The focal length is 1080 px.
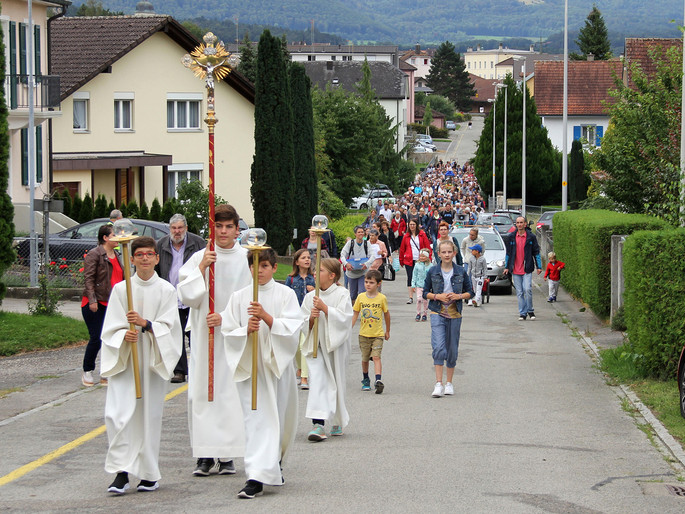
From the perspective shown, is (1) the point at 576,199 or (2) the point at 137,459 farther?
(1) the point at 576,199

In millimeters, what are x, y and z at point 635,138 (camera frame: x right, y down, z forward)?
(5885, -2380, 21768)

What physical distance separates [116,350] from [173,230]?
16.5 feet

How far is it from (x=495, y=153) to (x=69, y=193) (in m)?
43.1

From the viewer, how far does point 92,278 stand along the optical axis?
12.5 meters

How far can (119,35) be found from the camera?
3874 cm

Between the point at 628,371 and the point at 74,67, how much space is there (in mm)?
28328

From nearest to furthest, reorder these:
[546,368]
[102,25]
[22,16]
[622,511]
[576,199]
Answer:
1. [622,511]
2. [546,368]
3. [22,16]
4. [102,25]
5. [576,199]

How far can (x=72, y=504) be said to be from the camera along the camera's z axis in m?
7.19

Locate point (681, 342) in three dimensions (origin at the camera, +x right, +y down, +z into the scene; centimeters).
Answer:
(385, 97, 1230)

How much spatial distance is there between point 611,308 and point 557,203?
175 ft

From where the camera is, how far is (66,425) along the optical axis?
1034 centimetres

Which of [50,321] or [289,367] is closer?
[289,367]

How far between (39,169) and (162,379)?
25.2 meters

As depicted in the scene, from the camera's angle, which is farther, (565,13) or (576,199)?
(576,199)

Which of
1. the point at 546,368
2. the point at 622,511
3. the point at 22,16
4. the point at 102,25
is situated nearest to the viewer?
the point at 622,511

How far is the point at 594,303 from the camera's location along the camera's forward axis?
19.8 metres

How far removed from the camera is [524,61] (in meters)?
50.8

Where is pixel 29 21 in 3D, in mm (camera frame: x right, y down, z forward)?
(-7545, -5677, 26158)

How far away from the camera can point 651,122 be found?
21.4 meters

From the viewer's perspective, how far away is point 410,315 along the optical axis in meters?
21.6

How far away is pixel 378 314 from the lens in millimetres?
12608

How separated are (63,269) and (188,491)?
49.8ft
